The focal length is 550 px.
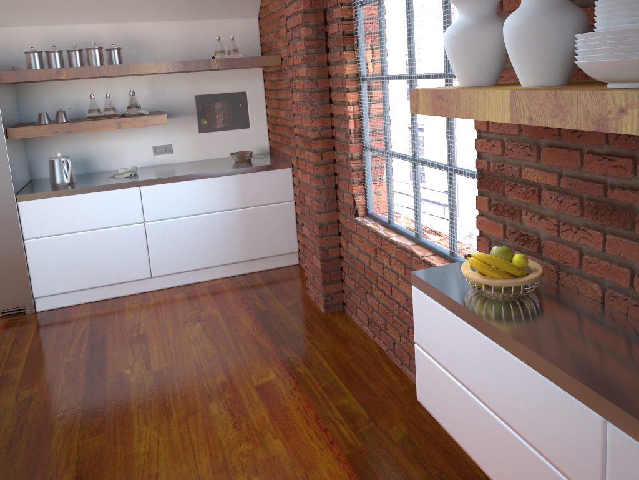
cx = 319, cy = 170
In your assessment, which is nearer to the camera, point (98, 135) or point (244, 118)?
point (98, 135)

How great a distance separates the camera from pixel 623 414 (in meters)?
1.06

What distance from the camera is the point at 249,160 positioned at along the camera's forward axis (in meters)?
4.62

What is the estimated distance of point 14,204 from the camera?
378cm

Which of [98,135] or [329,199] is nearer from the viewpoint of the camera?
[329,199]

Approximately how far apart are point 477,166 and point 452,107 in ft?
1.87

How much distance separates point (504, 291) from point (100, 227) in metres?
3.20

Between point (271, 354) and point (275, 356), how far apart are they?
0.11 ft

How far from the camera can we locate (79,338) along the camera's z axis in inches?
137

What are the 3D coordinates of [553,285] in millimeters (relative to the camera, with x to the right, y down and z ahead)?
(710, 347, 1665)

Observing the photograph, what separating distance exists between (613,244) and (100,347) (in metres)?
2.97

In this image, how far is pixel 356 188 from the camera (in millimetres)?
3220

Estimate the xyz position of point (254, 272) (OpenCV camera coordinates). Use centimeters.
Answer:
(-53, 82, 445)

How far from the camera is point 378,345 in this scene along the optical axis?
3.14 metres

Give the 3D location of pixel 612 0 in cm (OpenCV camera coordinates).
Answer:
(54, -31, 101)

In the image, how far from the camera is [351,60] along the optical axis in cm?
311

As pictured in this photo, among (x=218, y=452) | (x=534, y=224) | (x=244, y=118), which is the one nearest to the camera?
(x=534, y=224)

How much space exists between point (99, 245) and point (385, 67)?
99.2 inches

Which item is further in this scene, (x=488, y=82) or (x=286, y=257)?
(x=286, y=257)

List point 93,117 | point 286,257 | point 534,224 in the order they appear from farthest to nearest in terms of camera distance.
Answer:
1. point 286,257
2. point 93,117
3. point 534,224

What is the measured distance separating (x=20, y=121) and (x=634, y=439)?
14.7ft

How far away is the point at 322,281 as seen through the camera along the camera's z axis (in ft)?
11.6

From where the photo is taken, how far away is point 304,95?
344cm
